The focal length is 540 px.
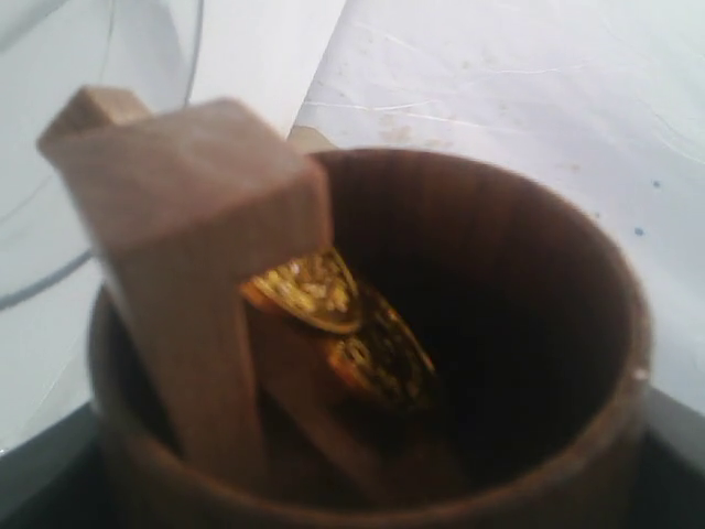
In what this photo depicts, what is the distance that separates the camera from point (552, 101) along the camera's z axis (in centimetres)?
68.4

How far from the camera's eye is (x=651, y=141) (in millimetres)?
627

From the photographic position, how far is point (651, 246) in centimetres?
60.5

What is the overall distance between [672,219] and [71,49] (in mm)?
602

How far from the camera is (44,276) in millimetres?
293

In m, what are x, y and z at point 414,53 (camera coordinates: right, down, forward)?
(0.087, -0.254, 0.743)

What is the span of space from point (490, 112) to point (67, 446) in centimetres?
68.6

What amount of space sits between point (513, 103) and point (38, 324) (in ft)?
1.94

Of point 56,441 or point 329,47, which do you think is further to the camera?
point 329,47

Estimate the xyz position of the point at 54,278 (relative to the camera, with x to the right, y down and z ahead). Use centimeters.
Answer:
(-16.3, 2.1, 30.1)

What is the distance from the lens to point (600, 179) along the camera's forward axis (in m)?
0.65

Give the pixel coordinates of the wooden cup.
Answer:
[529, 332]

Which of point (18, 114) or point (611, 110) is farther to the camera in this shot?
point (611, 110)

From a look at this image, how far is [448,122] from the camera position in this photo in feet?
2.28

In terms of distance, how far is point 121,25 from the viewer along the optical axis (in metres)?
0.31

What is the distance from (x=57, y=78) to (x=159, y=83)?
8.7 centimetres

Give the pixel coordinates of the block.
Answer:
(210, 265)

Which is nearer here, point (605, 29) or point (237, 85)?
point (237, 85)

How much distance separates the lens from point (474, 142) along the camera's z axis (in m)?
0.68
